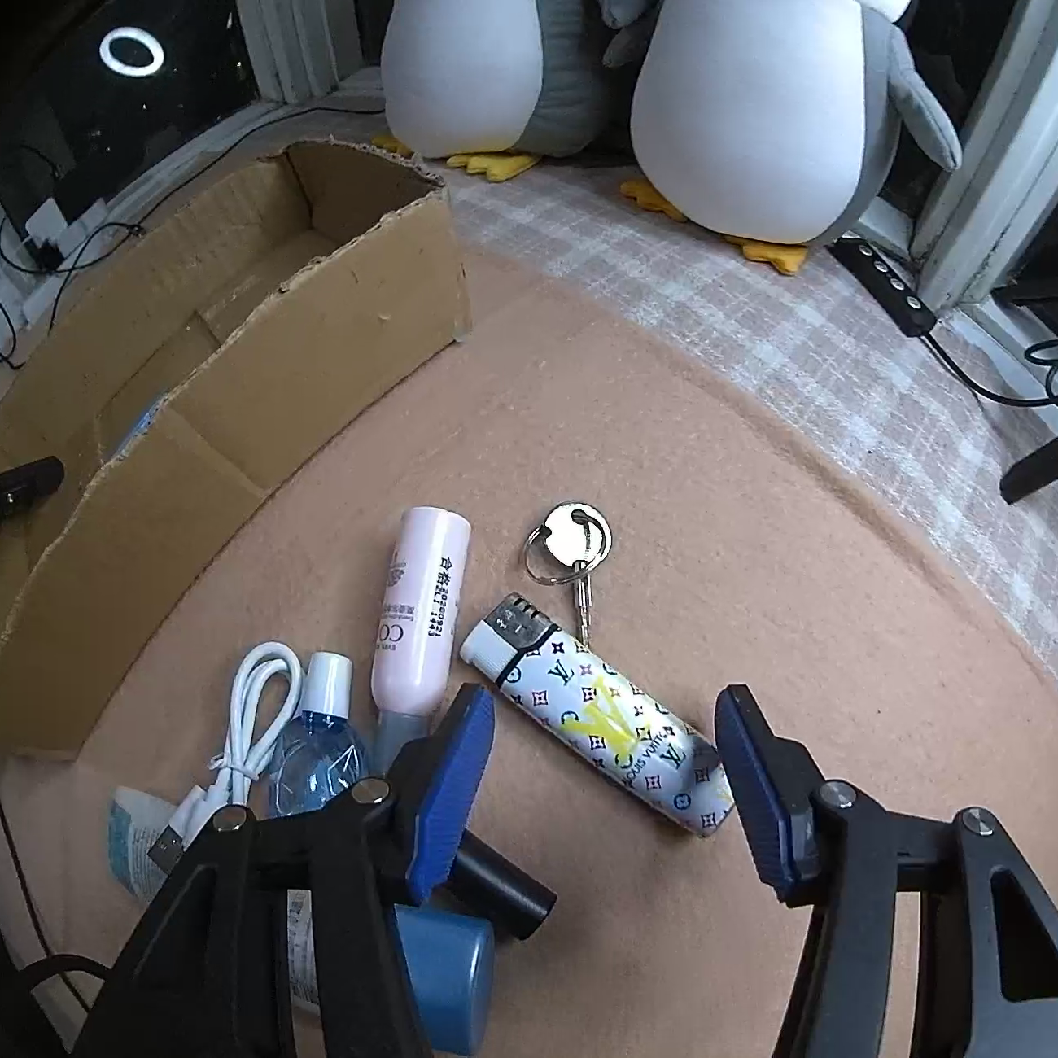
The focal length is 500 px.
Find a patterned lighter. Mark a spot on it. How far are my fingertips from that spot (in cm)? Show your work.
Where the fingertips would meet: pixel (606, 704), depth: about 12.9 cm
Patterned lighter: pixel (539, 666), depth: about 12.5 cm
Ahead = object depth - fingertip depth = 12.5 - 12.9 = -0.4 cm
Right of the fingertips: about -1.7 cm
Down from the fingertips: about -1.1 cm
Total distance = sqrt(ahead^2 + right^2 + down^2) = sqrt((-0.4)^2 + (-1.7)^2 + (-1.1)^2) = 2.1 cm
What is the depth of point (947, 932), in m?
0.047
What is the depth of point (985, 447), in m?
0.177
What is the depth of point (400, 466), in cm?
15.4
